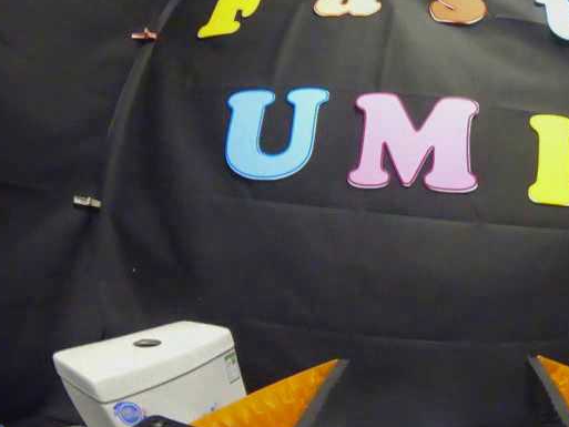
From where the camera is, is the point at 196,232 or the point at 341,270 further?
the point at 196,232

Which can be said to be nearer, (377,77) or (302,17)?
(377,77)

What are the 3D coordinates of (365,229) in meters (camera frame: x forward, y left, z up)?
(0.954, -0.220, -0.048)

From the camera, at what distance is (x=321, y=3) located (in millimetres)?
1085

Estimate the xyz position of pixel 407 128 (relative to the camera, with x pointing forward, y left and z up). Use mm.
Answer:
(932, -333, 277)

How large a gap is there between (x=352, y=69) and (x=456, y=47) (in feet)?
1.11

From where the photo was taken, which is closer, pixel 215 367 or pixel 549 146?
pixel 215 367

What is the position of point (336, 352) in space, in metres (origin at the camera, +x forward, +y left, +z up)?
(0.994, -0.121, -0.470)

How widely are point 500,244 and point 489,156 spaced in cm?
28.4

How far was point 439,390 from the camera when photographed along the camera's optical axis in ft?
2.91

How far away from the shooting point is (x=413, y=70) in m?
0.94

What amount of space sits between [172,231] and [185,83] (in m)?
0.58

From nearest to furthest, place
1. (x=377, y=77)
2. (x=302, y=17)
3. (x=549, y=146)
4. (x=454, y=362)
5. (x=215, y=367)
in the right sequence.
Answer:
(x=215, y=367) < (x=549, y=146) < (x=454, y=362) < (x=377, y=77) < (x=302, y=17)

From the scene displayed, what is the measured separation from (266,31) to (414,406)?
1507 millimetres

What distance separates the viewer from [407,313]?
915mm

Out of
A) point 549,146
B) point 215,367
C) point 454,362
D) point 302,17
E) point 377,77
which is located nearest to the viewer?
point 215,367

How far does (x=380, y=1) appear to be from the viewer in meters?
1.01

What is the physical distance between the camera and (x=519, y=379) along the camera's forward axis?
79.6 centimetres

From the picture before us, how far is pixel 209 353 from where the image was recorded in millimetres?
587

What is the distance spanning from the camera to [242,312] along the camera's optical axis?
1.09 meters

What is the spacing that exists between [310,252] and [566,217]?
73.8 centimetres

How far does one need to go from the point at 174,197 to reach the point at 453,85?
38.07 inches

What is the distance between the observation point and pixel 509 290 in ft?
2.65
